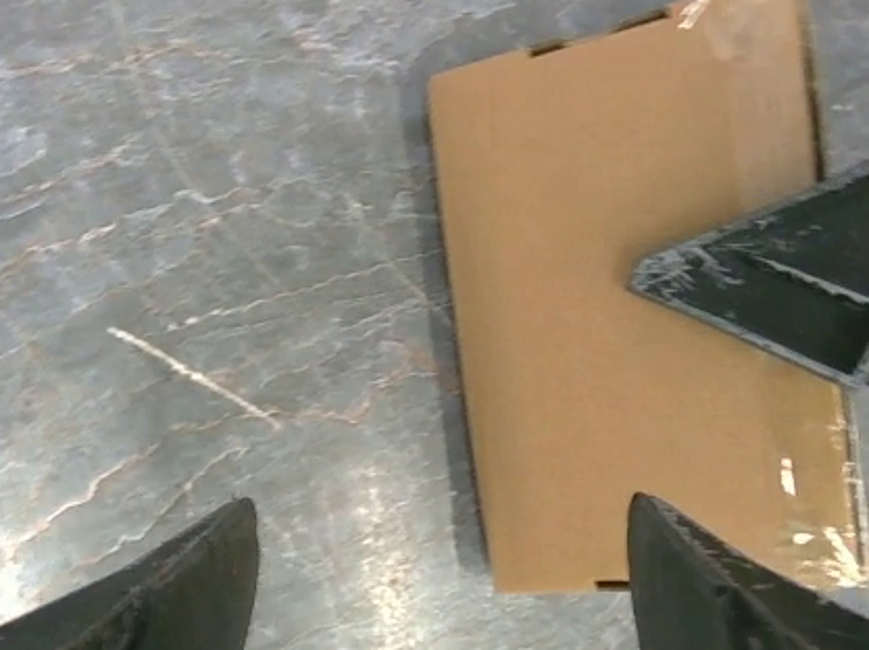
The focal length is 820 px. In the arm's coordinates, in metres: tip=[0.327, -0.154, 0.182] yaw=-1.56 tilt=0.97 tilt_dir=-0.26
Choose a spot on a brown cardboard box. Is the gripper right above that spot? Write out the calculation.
Brown cardboard box: pixel (590, 153)
Going straight down, the gripper lands at: (282, 491)
Error right in the picture ≈ 0.093 m
Error up in the picture ≈ 0.117 m
Picture right, in the arm's axes = (cos(yaw), sin(yaw)) = (cos(-1.56), sin(-1.56)) = (0.011, -1.000)
Picture up, in the arm's axes = (-sin(yaw), cos(yaw)) = (1.000, 0.011)
Move = error right · picture right + error up · picture up = 0.093 · (0.011, -1.000) + 0.117 · (1.000, 0.011) = (0.118, -0.092) m
New position = tip + move = (0.327, -0.154) + (0.118, -0.092) = (0.445, -0.246) m
Length of the move = √(0.118² + (-0.092)²) = 0.150 m
Lined up (within 0.02 m)? 0.150 ≥ 0.02, so no
